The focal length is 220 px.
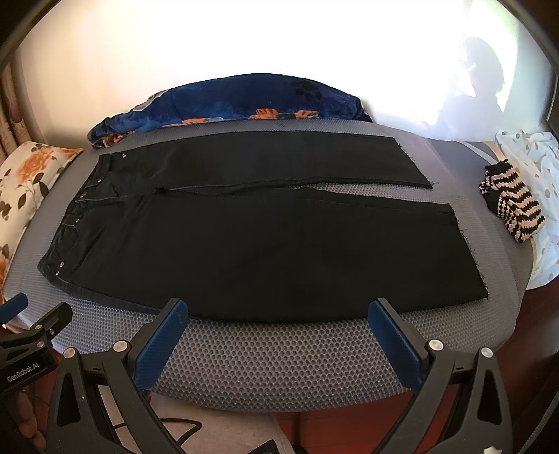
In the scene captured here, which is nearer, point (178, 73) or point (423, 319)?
point (423, 319)

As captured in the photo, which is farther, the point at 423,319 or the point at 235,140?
the point at 235,140

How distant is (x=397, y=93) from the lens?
45.5 cm

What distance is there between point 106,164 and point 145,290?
38.2 cm

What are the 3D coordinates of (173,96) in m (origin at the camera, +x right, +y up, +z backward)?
(-0.265, 0.356, -0.409)

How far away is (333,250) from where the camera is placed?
0.26 m

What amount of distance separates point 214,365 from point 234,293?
0.08 meters

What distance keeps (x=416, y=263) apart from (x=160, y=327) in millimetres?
288

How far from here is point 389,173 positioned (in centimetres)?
35.9

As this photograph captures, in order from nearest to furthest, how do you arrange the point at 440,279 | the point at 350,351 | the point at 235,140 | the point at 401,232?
the point at 350,351 → the point at 440,279 → the point at 401,232 → the point at 235,140

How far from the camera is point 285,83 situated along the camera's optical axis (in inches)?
16.68

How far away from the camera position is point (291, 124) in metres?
0.46

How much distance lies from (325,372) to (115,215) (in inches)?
14.84

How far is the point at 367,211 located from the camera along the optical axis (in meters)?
0.29

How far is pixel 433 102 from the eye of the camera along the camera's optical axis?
447 mm

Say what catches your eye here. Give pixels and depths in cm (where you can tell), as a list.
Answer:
- mattress (280, 363): 18.1 cm
- white patterned cloth (538, 164)

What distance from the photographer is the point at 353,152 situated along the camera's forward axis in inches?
15.43

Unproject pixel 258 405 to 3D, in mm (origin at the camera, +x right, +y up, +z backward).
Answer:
(-19, -157, -157)
